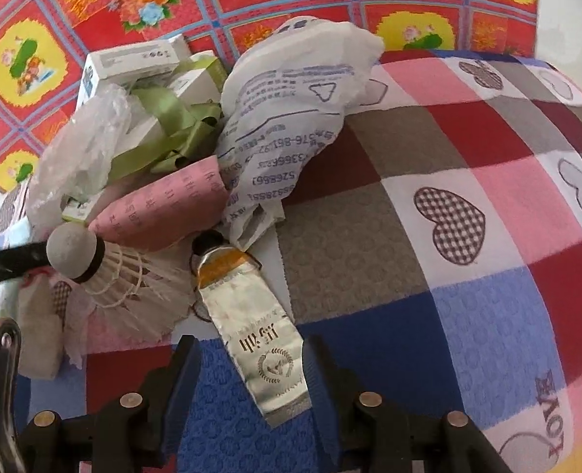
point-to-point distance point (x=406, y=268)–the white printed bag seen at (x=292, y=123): 3.8 in
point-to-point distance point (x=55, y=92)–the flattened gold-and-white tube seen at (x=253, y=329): 14.0 in
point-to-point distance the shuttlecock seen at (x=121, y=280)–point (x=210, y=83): 7.4 in
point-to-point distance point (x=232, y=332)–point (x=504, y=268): 6.4 in
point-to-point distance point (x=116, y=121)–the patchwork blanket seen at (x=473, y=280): 9.2 in
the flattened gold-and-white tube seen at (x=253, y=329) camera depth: 6.0 in
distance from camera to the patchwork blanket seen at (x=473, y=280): 5.7 in
